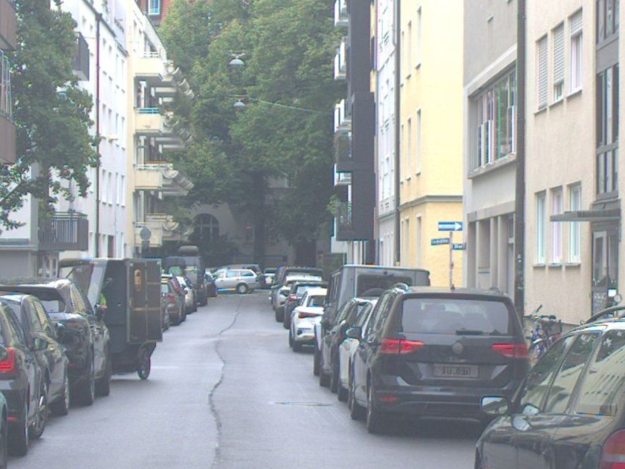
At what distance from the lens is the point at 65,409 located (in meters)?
25.9

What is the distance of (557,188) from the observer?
4723cm

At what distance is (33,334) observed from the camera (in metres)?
23.2

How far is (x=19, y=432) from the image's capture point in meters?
19.4

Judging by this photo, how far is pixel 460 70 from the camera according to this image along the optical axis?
7634 cm

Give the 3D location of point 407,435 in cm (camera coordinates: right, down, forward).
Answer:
(103, 215, 2742)

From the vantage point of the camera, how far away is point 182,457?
75.5 feet

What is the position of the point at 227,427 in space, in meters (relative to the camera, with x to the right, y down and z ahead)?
(-0.94, 2.11, 27.98)

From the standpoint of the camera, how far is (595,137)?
137ft

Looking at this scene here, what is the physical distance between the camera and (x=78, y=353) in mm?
29166

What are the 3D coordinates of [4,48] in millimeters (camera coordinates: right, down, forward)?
(-6875, -4125, 56813)

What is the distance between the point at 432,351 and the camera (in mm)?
27358
